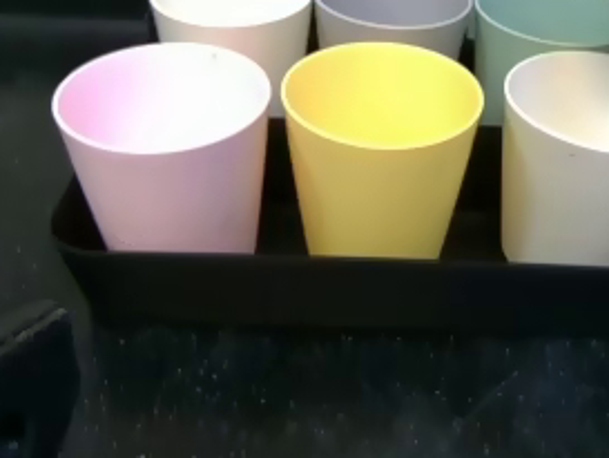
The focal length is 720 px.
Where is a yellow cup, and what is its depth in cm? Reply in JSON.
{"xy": [380, 99], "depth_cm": 31.9}
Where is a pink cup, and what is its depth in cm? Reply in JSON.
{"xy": [161, 106], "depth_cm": 29.4}
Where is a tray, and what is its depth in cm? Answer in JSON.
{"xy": [275, 289], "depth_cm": 27.7}
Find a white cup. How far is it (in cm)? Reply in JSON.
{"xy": [607, 121], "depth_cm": 31.3}
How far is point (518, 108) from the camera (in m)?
0.28
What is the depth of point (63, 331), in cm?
9.4
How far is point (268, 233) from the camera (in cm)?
33.7
